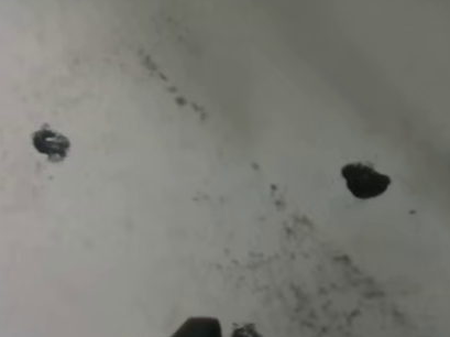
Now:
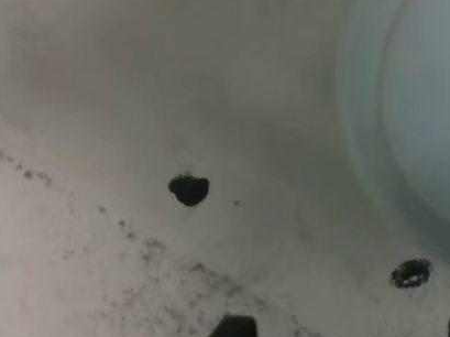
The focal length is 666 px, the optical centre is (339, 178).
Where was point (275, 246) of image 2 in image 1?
[438, 268]
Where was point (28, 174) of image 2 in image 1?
[180, 100]
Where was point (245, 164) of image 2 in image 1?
[439, 179]
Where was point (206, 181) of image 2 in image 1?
[387, 179]
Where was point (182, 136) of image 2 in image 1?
[378, 125]
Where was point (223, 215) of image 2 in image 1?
[392, 219]
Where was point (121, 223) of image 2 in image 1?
[273, 187]
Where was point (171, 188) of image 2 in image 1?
[343, 173]
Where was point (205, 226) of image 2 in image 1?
[367, 223]
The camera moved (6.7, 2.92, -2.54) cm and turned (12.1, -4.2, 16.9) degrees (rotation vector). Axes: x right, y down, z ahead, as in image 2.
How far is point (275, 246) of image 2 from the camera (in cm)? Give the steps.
In image 1: (438, 268)
Lens distortion: small
With the camera's turn undone = (438, 268) rotated by (-12.1, 4.2, -16.9) degrees = (539, 375)
Parallax in x = 539 - 275 = 264 px
Pixels from centre = 539 - 339 = 200 px
Depth = (focal length * move right - pixels from centre * move ahead) / parallax = (666 * 6.7 - 200 * (-2.54)) / 264 = (4462.2 - (-508)) / 264 = 4970.2 / 264 = 18.8 cm
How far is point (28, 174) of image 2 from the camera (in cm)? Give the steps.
In image 1: (180, 100)
Lens distortion: small
With the camera's turn undone = (180, 100) rotated by (-12.1, 4.2, -16.9) degrees = (235, 281)
Parallax in x = 235 - 28 = 207 px
Pixels from centre = 235 - 339 = -104 px
Depth = (focal length * move right - pixels from centre * move ahead) / parallax = (666 * 6.7 - (-104) * (-2.54)) / 207 = (4462.2 - 264.16) / 207 = 4198.04 / 207 = 20.3 cm
